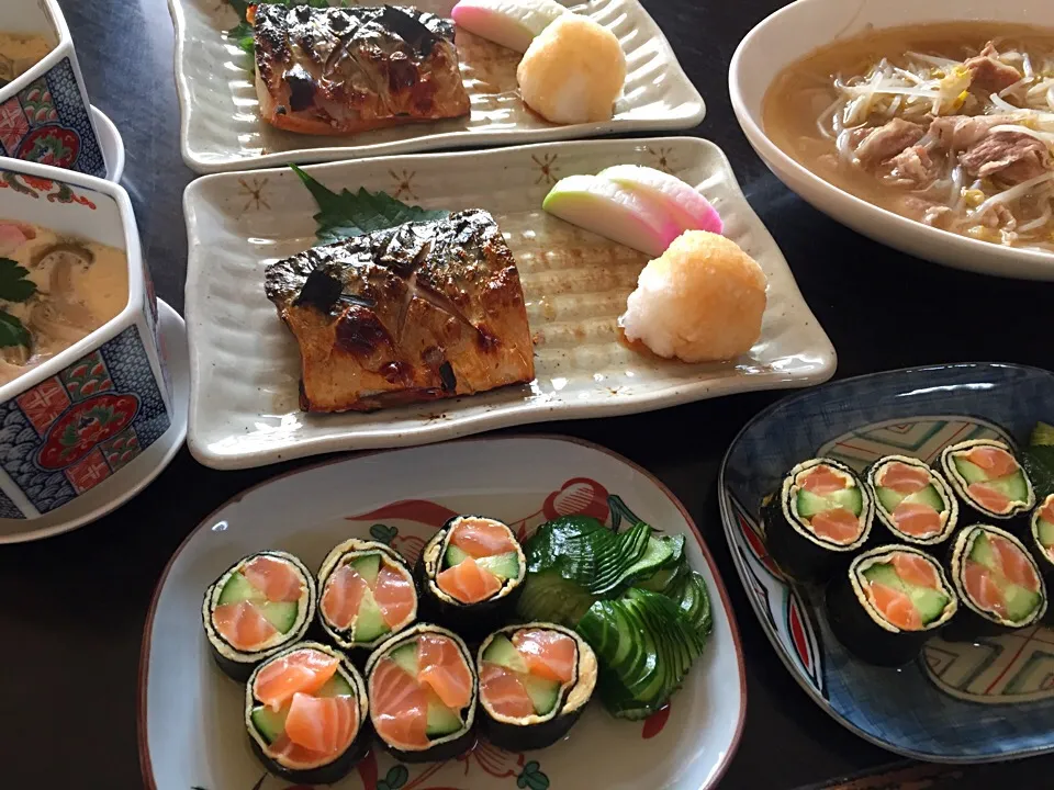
Give me the range from the camera to the grilled mackerel fillet at <404, 314>. -> 0.381 m
For the spot at pixel <127, 46> and the salmon slice at <399, 706>, whose distance to the camera is larger? -> the spot at pixel <127, 46>
Does the white rectangular plate at <548, 278> appear closer to the camera than the salmon cucumber roll at <423, 693> in this picture? -> no
please estimate depth for the green herb garnish at <359, 211> -> 0.423 m
what's the real distance the salmon slice at <399, 706> to the spot at pixel <127, 46> -> 0.360 m
i need the depth for the spot at pixel <119, 418> -> 0.315 m
